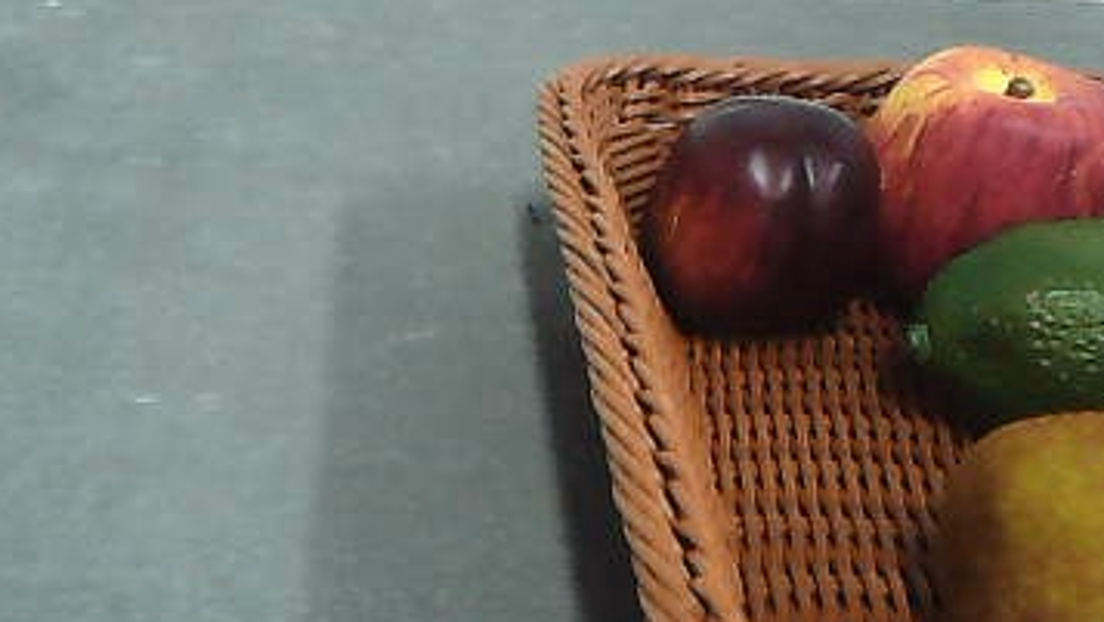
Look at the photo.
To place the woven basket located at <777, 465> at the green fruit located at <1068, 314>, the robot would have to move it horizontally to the right in the image.
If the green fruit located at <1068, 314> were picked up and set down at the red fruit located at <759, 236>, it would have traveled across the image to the left.
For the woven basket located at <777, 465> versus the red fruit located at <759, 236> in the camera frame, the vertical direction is down.
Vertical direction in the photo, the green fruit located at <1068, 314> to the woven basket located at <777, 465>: down.
